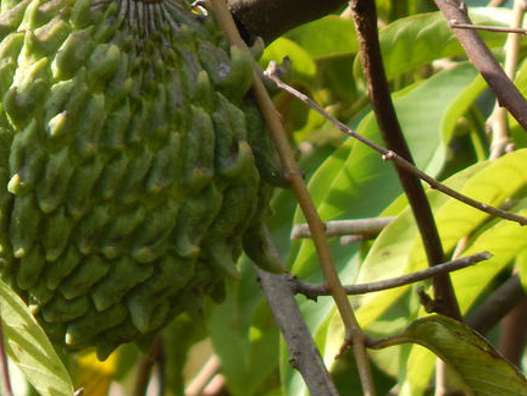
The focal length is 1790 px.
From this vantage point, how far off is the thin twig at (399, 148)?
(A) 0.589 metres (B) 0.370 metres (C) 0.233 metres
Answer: A
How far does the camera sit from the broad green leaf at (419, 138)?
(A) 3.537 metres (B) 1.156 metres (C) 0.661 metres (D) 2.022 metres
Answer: C
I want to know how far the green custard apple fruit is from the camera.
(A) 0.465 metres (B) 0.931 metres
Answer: A
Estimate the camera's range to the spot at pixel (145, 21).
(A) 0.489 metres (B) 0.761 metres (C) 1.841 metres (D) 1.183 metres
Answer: A
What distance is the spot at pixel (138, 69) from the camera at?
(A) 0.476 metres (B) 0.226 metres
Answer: A
